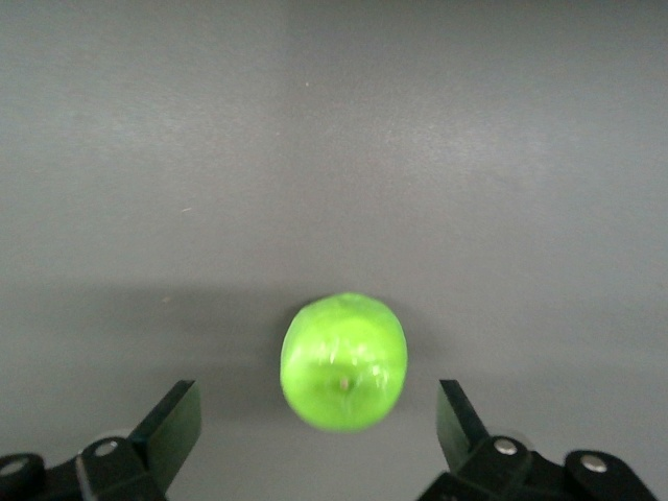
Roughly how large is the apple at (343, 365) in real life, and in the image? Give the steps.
Actual span ≈ 7.3 cm
Edge pixels: (343, 293), (343, 431)
Apparent span = 431 - 293 = 138 px
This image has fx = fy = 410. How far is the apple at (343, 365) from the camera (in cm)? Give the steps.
Depth = focal length * actual span / apparent span = 410 * 7.3 / 138 = 21.7 cm
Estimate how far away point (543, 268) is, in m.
0.266
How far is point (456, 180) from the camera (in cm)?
26.1
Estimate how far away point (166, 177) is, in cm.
26.2
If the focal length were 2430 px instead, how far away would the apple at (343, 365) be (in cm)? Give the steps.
Depth = focal length * actual span / apparent span = 2430 * 7.3 / 138 = 128.5 cm
